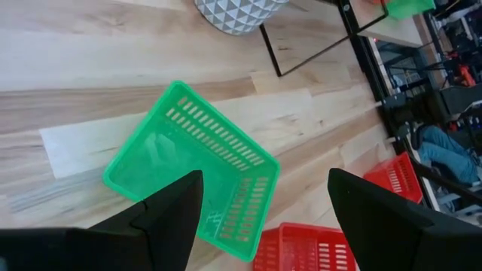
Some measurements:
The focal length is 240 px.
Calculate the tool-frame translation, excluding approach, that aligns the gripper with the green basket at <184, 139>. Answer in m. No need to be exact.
The gripper should go 0.08 m left and 0.04 m down.
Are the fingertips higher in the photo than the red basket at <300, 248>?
Yes.
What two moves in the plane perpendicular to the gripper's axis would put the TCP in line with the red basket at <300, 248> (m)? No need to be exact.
To line the gripper up with the red basket at <300, 248> in its own frame, it should move 0.07 m right and 0.21 m down.
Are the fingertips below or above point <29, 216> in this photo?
In the photo, the fingertips are above point <29, 216>.
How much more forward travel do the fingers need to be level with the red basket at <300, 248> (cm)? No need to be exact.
It's 18 cm.
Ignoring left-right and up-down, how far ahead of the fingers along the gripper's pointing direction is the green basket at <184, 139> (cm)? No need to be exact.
The green basket at <184, 139>: 17 cm.
